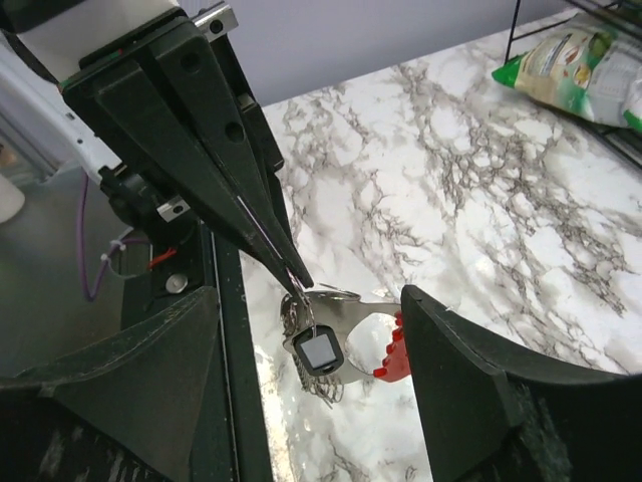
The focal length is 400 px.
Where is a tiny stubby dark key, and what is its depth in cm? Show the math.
Location: (319, 351)
Endpoints: (308, 328), (330, 373)
Span in pixels = √((330 - 308)² + (373 - 328)²) = 50 px
Real span ≈ 2.5 cm
Depth = focal length × real span / span in pixels = 400 × 2.5 / 50 = 20.0 cm
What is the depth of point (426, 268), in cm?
46.6
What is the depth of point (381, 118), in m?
0.643
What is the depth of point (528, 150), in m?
0.545
